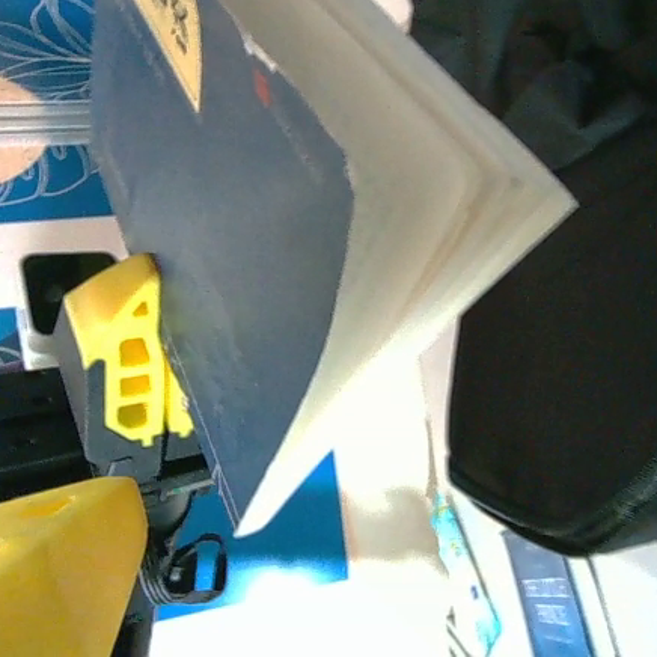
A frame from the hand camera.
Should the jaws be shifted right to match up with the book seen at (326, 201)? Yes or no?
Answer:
no
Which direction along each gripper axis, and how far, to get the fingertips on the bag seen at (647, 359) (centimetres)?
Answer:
10.0cm right, 6.8cm down and 15.0cm forward
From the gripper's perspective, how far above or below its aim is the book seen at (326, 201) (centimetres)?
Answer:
4.1cm up
